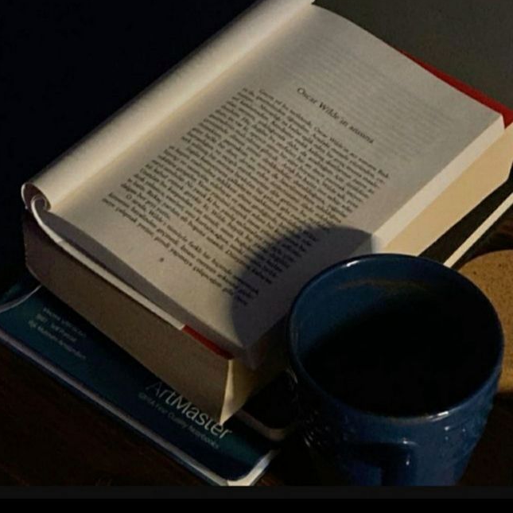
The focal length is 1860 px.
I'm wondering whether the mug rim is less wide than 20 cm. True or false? True
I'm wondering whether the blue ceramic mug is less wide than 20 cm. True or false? True
